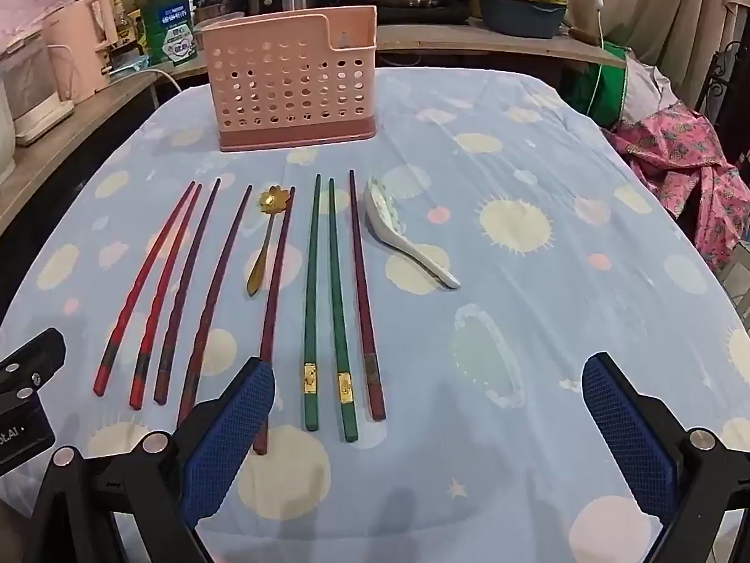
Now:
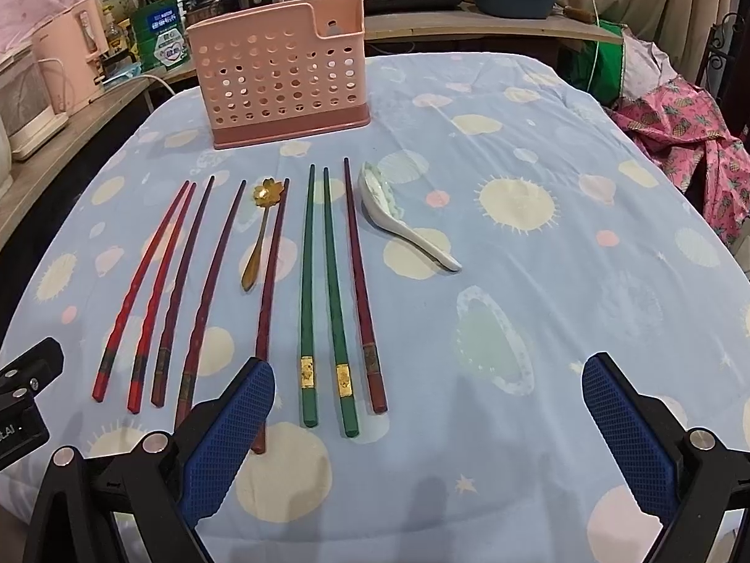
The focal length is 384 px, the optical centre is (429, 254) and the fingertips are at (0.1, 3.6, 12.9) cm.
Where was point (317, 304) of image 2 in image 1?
[320, 312]
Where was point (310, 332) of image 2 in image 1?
[313, 339]
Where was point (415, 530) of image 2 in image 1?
[410, 531]
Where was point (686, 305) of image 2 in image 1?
[671, 329]
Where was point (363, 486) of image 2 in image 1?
[360, 489]
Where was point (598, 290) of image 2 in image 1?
[588, 310]
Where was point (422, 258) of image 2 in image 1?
[422, 274]
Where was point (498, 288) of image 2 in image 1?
[494, 305]
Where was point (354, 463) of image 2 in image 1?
[352, 466]
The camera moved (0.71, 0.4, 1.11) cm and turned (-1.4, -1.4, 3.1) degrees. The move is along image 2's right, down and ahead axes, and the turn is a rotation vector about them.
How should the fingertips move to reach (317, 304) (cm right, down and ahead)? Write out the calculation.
In image 1: (320, 312)
Lens distortion: small
Corrected for the turn = (320, 312) rotated by (1.4, 1.4, -3.1) degrees = (333, 308)
Shift in x = 333 - 317 = 16 px
Pixels from centre = 333 - 429 = -96 px
Depth = (focal length * move right - pixels from centre * move ahead) / shift = (384 * 0.71 - (-96) * 1.11) / 16 = (272.64 - (-106.56)) / 16 = 379.2 / 16 = 23.7 cm
Right of the camera ~ -7.2 cm
Down from the camera ~ 3.2 cm
Offset = (right, down, depth) - fingertips = (-7.2, 3.2, 23.7) - (0.1, 3.6, 12.9) = (-7.3, -0.4, 10.8) cm
Would closing now pinch that exact spot? no
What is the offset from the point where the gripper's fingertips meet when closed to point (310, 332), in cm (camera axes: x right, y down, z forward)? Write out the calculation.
In image 1: (313, 339)
Lens distortion: small
Corrected for the turn = (313, 339) rotated by (1.4, 1.4, -3.1) degrees = (328, 334)
Shift in x = 328 - 310 = 18 px
Pixels from centre = 328 - 429 = -101 px
Depth = (focal length * move right - pixels from centre * move ahead) / shift = (384 * 0.71 - (-101) * 1.11) / 18 = (272.64 - (-112.11)) / 18 = 384.75 / 18 = 21.4 cm
Right of the camera ~ -7.0 cm
Down from the camera ~ 4.6 cm
Offset = (right, down, depth) - fingertips = (-7.0, 4.6, 21.4) - (0.1, 3.6, 12.9) = (-7.1, 1.0, 8.5) cm
Would closing now pinch that exact spot? no
